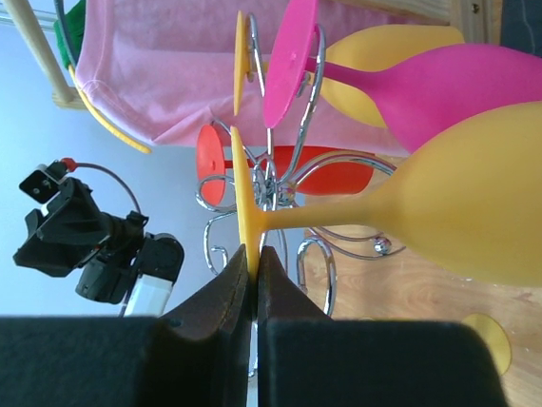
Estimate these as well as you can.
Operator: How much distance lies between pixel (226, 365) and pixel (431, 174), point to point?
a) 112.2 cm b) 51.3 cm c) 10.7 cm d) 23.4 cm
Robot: c)
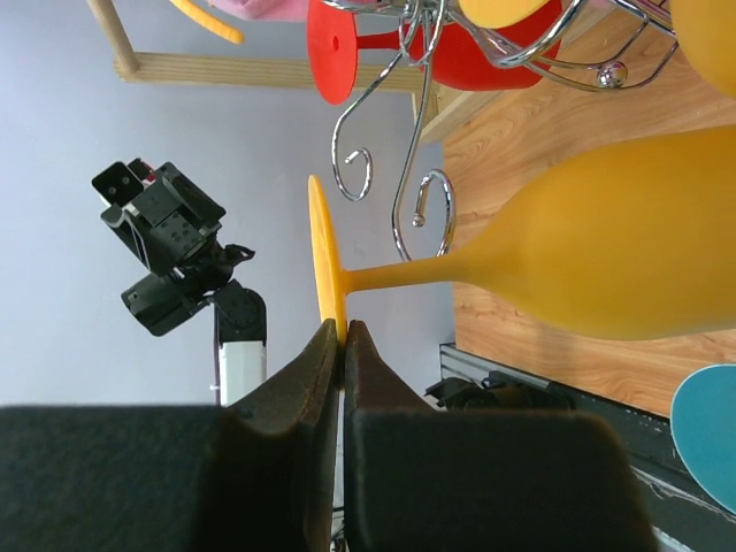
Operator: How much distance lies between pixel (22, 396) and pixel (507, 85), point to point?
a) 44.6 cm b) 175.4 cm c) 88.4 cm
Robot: c)
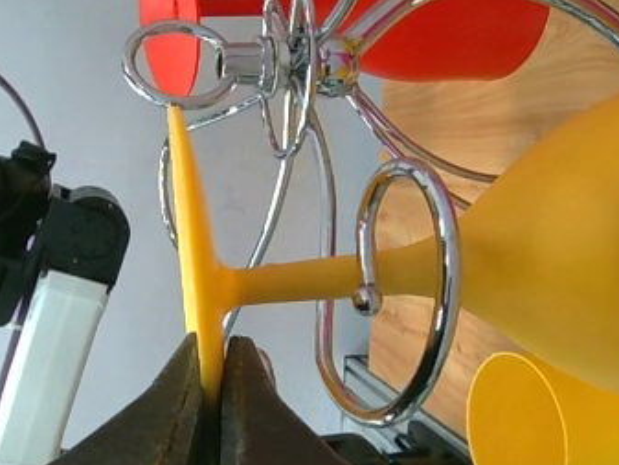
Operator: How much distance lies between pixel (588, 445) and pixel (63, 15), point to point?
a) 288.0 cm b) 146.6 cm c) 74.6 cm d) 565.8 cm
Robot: c)
